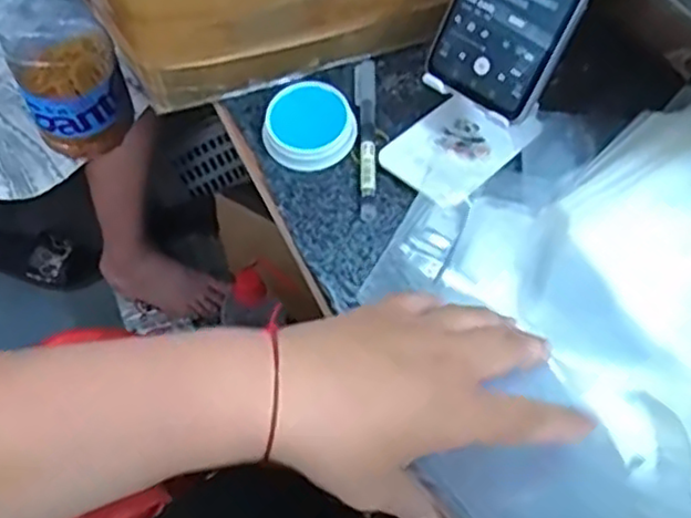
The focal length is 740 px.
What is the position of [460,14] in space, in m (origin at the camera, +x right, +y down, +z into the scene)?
(0.070, -0.150, 0.459)

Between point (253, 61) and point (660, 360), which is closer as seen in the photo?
point (660, 360)

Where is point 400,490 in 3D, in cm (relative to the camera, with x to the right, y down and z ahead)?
(2.6, 10.9, 35.0)

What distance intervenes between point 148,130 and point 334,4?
58.2 centimetres

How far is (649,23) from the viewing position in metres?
0.608

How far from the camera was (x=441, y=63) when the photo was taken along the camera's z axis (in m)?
0.477

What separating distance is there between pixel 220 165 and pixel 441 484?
0.936m

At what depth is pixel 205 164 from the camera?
3.978 feet

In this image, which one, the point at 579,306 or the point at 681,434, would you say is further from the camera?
the point at 579,306

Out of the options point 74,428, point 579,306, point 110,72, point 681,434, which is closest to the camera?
point 74,428

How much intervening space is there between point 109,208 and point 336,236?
70.6 centimetres

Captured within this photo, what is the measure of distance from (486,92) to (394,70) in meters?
0.112

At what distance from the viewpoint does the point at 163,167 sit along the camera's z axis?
1.158m

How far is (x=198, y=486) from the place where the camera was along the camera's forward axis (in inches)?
22.47

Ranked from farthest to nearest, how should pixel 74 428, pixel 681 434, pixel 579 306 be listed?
pixel 579 306 > pixel 681 434 > pixel 74 428

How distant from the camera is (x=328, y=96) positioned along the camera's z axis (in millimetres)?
499

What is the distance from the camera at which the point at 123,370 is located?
0.318 meters

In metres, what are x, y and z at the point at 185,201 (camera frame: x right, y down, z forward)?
(-0.270, -0.096, 1.229)

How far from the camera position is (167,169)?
3.845ft

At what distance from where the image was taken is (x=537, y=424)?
0.358m

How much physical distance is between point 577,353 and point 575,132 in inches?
6.62

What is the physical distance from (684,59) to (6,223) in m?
1.072
